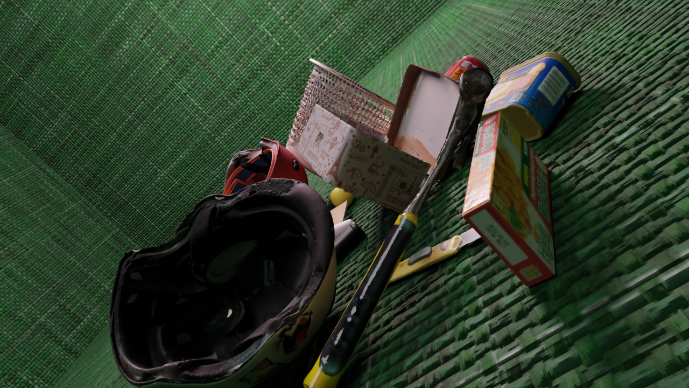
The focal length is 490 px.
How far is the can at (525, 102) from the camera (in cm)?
56.6
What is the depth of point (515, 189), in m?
0.39
